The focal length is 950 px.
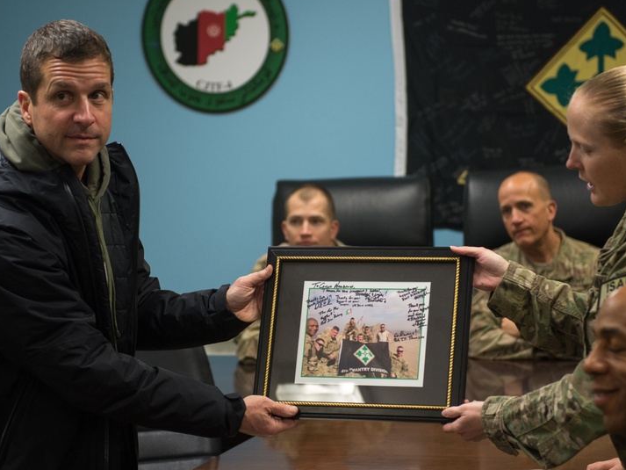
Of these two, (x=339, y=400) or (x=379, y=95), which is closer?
(x=339, y=400)

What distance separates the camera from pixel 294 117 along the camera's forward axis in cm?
526

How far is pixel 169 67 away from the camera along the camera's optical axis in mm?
5351

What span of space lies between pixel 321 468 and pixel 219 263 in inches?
137

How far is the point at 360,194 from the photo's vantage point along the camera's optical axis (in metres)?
4.21

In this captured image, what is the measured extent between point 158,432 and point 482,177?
2038 millimetres

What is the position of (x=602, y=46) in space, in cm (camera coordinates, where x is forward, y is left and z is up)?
(485, -150, 98)

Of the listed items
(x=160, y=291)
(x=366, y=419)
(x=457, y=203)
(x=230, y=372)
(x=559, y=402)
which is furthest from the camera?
(x=457, y=203)

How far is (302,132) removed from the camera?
5.26m

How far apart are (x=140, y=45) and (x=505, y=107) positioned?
6.79ft

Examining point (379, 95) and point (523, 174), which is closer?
point (523, 174)

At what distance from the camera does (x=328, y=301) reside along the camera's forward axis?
6.75 feet

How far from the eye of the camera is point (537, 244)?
155 inches

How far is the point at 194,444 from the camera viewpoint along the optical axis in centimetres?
261

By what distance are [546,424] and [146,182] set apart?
13.5 ft

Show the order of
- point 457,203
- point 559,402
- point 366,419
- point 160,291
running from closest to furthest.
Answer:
point 559,402, point 366,419, point 160,291, point 457,203

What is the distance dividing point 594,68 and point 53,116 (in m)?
3.70

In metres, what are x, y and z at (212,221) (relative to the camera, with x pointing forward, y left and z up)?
(5.39, 0.57, 0.07)

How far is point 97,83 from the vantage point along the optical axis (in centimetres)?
184

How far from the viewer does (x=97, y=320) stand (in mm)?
1851

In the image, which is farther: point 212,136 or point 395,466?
point 212,136

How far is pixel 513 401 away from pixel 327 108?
3.67 metres

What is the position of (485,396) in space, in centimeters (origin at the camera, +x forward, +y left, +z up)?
(258, -47, -44)
